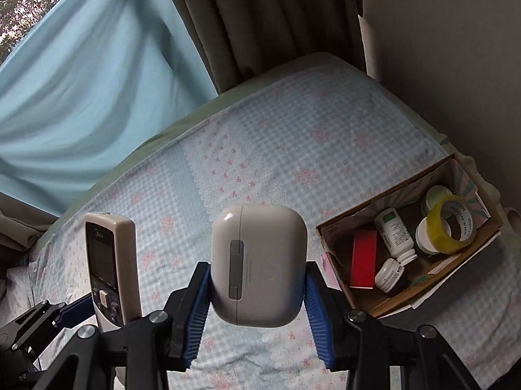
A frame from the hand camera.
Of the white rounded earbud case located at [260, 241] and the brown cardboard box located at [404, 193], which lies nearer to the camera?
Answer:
white rounded earbud case
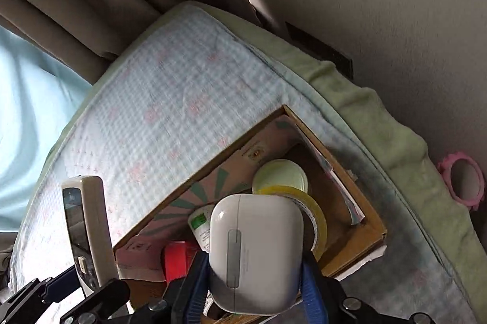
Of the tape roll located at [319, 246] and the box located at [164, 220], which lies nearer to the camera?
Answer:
tape roll
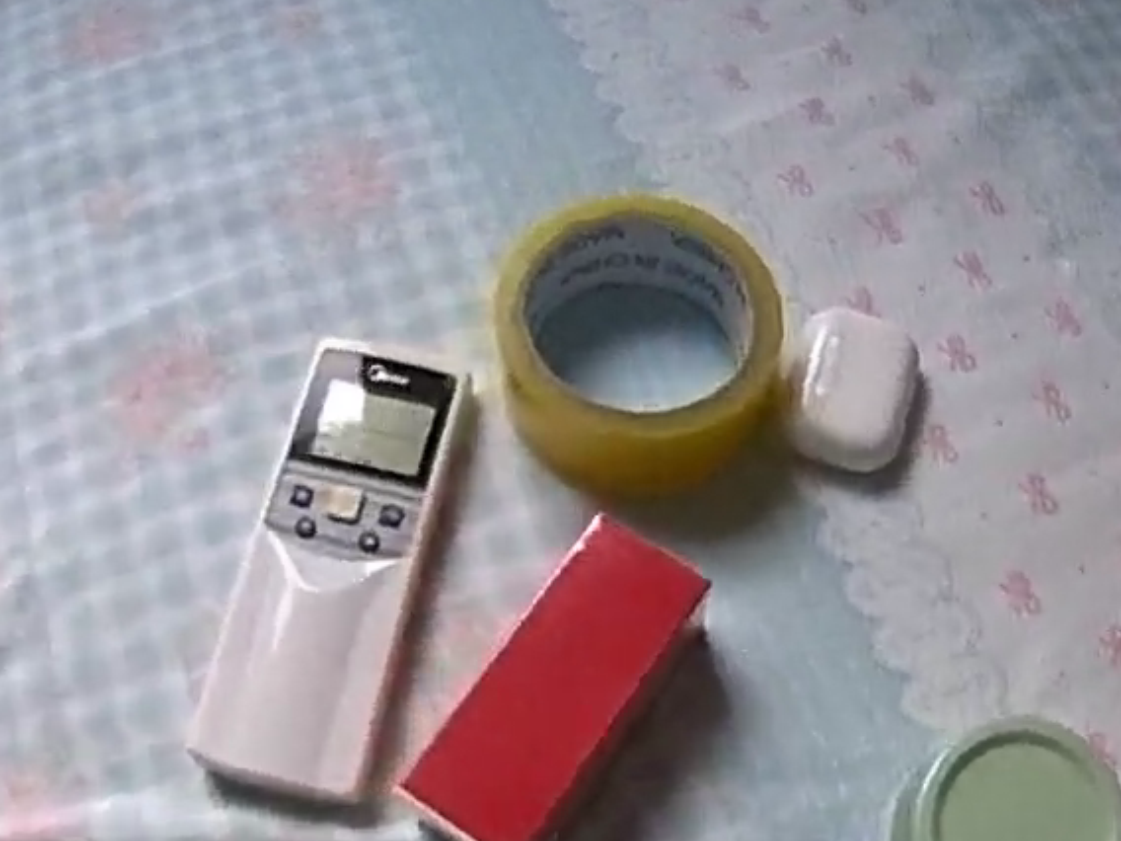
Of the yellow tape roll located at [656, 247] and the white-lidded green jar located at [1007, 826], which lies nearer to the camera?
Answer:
white-lidded green jar
